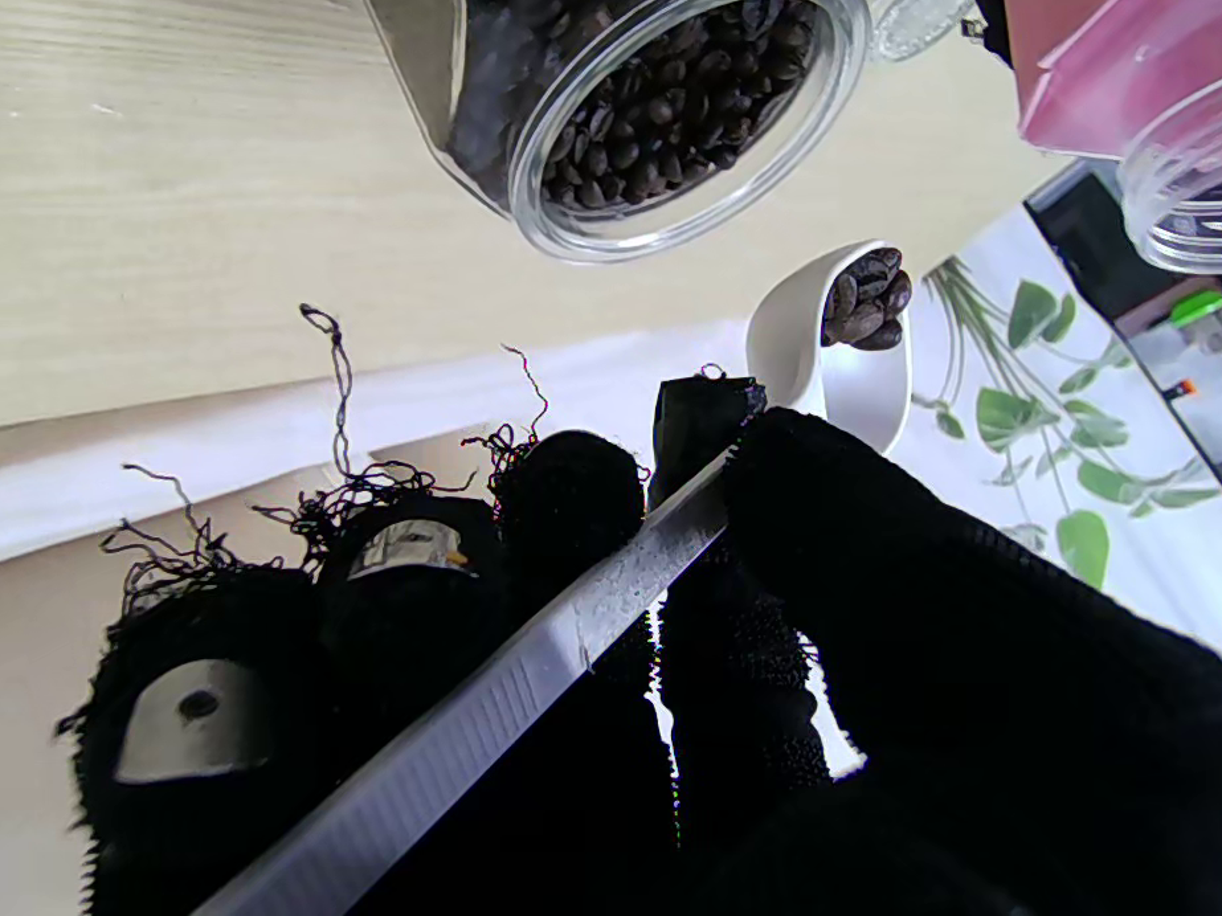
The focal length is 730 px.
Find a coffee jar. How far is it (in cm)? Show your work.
Position in the image: (723, 46)
Edges: (413, 112), (840, 112)
Apparent size = 840 - 413 = 427 px
True size ≈ 11.1 cm
Depth = focal length · true size / apparent size = 730 · 11.1 / 427 = 19.0 cm
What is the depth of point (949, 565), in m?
0.070
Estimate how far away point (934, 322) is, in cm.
89.5
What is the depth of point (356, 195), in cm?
35.1
